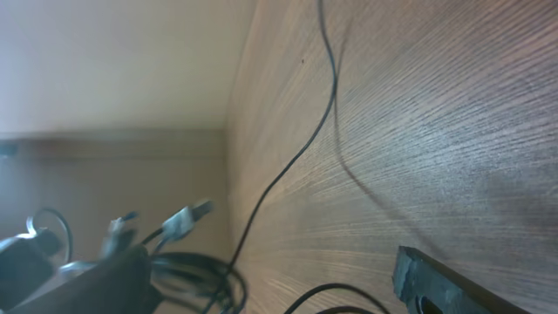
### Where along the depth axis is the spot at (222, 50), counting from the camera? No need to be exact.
68 centimetres.

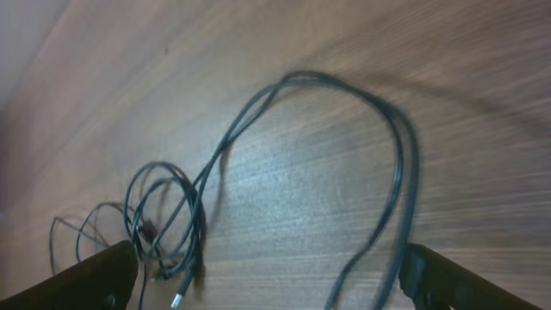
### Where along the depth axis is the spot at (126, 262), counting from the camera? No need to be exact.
9 centimetres.

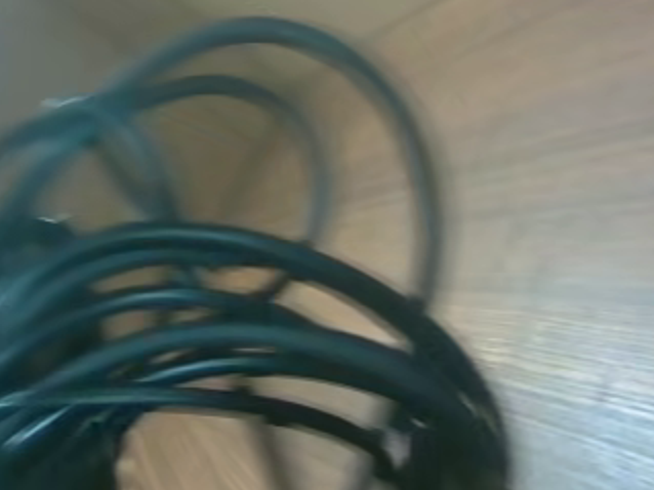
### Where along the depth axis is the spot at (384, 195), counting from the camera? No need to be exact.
58 centimetres.

